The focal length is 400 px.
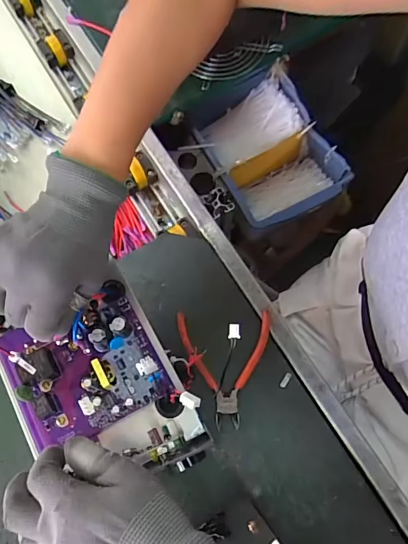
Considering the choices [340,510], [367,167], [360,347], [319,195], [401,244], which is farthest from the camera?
[367,167]

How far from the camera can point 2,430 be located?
451mm

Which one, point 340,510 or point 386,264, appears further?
point 340,510

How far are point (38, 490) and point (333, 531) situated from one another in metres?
0.343

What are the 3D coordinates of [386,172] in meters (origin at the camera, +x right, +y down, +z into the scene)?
(0.458, -0.240, 1.172)

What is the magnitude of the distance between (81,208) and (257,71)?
1.601 feet

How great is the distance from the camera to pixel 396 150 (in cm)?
114.6

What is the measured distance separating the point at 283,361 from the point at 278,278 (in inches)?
27.01

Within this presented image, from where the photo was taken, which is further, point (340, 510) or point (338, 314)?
point (338, 314)

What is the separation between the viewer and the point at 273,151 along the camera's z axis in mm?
662

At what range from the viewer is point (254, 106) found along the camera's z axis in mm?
712

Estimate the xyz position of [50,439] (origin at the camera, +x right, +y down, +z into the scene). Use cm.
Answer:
(-13.4, 14.7, 31.5)

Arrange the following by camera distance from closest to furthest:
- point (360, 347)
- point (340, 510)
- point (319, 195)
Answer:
1. point (340, 510)
2. point (360, 347)
3. point (319, 195)

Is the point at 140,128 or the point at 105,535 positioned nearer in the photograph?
the point at 105,535

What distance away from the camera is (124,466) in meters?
0.244

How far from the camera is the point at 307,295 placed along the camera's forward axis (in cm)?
63.1

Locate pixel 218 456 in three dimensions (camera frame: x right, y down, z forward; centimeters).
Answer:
(1.6, 21.7, 44.5)

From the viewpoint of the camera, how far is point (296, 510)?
0.427 meters

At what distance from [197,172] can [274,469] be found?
16.95 inches

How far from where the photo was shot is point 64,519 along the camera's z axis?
0.217m

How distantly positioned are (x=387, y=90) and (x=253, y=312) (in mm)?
771

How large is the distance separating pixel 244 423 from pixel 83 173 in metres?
0.327

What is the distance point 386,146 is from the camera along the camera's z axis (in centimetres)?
113.7
